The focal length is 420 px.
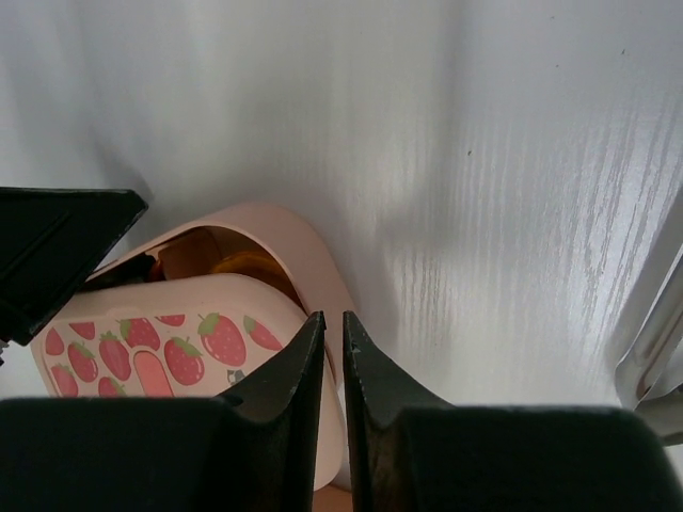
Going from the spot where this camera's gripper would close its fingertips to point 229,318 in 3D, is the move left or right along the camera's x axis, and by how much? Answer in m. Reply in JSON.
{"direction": "left", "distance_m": 0.038}

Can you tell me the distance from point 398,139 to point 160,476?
0.513ft

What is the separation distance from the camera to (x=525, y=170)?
156 mm

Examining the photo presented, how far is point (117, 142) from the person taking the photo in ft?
0.716

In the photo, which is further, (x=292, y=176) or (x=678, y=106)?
(x=292, y=176)

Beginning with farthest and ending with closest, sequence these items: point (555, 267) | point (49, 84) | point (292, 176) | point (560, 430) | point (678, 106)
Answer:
point (49, 84) > point (292, 176) > point (555, 267) > point (678, 106) > point (560, 430)

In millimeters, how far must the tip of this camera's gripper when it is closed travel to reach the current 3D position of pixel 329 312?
25

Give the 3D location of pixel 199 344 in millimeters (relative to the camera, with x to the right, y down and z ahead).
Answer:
(-58, 34, 169)

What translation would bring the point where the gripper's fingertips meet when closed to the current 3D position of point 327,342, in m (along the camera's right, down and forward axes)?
(-0.002, 0.012, 0.012)

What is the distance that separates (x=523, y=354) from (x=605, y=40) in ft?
0.403

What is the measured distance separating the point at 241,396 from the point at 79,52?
21.5cm

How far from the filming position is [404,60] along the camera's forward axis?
15.7cm

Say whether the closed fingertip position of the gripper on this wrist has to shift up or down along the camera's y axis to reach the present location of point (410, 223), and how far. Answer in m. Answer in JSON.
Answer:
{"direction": "up", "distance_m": 0.036}

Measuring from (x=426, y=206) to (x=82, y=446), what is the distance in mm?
157

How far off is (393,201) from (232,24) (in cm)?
10.1

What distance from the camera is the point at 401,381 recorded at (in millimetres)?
86

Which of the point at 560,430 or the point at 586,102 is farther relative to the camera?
the point at 586,102

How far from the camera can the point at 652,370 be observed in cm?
16.4

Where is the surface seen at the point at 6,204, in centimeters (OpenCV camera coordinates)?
(-13.9, -2.3, 17.2)

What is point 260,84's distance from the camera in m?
0.180

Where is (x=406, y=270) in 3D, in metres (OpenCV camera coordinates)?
(0.029, 0.005, 0.187)

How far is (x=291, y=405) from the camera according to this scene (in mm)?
70

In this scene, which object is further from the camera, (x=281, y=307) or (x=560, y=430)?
(x=281, y=307)

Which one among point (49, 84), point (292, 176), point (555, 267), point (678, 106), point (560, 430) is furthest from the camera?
point (49, 84)

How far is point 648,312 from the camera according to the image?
159 millimetres

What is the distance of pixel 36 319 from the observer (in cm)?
16.8
